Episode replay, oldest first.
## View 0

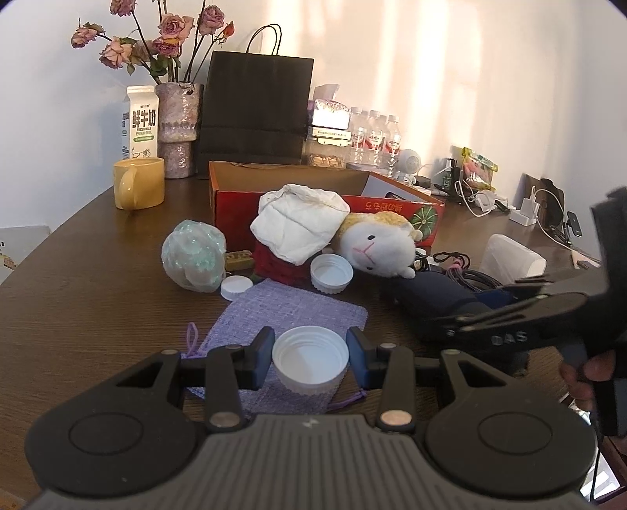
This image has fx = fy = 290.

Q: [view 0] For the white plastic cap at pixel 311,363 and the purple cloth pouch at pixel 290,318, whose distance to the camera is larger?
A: purple cloth pouch
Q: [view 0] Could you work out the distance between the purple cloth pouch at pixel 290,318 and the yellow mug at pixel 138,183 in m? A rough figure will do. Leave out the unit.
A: 0.37
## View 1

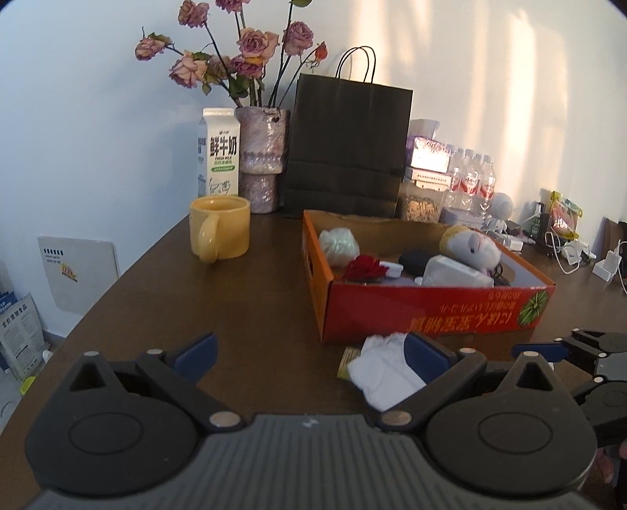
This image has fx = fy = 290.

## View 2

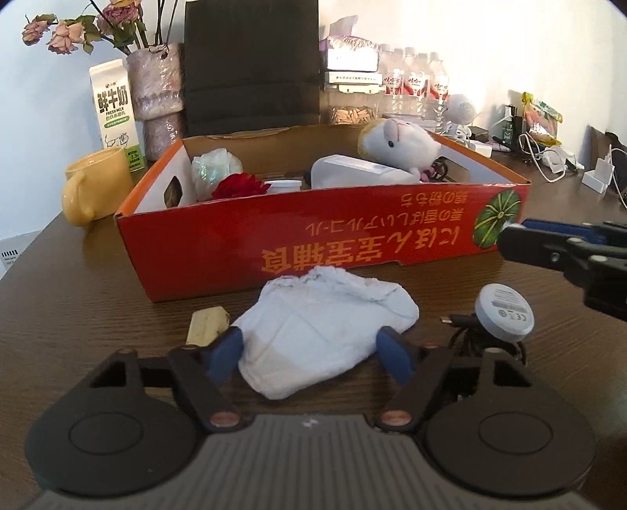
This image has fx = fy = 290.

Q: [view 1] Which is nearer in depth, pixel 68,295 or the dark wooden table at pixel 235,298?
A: dark wooden table at pixel 235,298
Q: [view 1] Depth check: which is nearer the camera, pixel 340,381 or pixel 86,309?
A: pixel 340,381
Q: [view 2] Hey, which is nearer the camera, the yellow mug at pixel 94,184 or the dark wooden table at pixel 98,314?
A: dark wooden table
